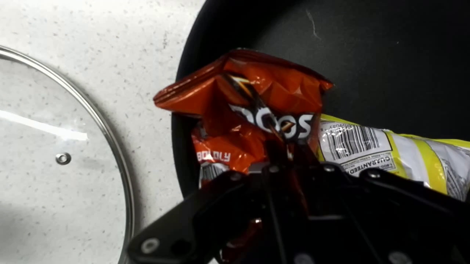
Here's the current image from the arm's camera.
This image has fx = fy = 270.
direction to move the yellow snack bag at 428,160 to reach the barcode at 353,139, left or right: left
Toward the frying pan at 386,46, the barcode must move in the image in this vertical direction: up.
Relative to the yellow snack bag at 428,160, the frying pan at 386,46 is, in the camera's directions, 0.1 inches to the left, 3.3 inches up and 1.7 inches forward.
